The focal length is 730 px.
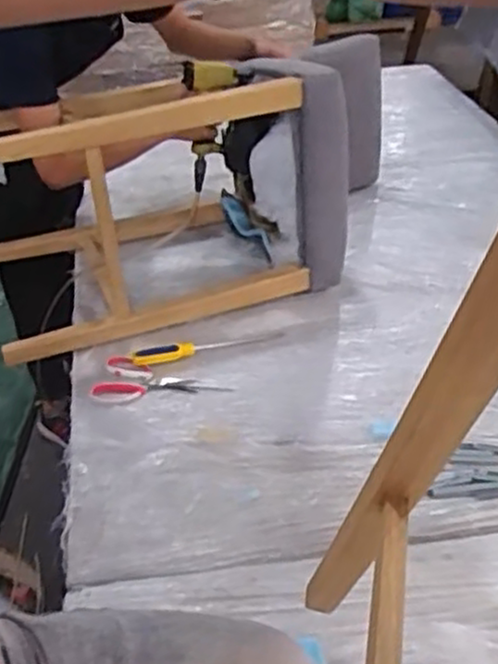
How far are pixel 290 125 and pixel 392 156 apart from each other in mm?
728

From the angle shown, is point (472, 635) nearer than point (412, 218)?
Yes

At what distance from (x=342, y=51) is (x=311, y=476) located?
3.805 ft

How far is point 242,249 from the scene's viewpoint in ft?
5.273

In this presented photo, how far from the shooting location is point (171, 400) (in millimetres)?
1222

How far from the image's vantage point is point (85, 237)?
1646 mm

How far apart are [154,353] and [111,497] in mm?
339

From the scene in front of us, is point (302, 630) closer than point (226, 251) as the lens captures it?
Yes

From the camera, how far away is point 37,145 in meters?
1.181

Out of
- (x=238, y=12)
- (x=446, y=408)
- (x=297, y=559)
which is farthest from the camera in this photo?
(x=238, y=12)

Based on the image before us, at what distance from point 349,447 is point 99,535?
1.293 feet

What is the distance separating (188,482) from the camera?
105.3 cm

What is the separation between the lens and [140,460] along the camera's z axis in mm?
1100

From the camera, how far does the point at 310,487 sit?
1045 mm

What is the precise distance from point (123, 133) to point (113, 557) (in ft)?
2.193

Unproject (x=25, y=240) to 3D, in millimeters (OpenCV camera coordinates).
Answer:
(-507, -206, 1651)

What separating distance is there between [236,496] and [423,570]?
0.886 feet

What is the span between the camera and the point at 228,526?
39.04 inches

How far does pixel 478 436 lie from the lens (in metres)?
1.121

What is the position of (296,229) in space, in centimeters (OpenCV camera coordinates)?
(8.7, -19.0, 142.5)

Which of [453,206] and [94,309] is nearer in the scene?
[94,309]

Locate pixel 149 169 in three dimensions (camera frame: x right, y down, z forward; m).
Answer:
(-0.265, -0.422, 1.967)

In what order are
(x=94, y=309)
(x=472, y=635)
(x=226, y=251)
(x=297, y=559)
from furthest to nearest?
1. (x=226, y=251)
2. (x=94, y=309)
3. (x=297, y=559)
4. (x=472, y=635)
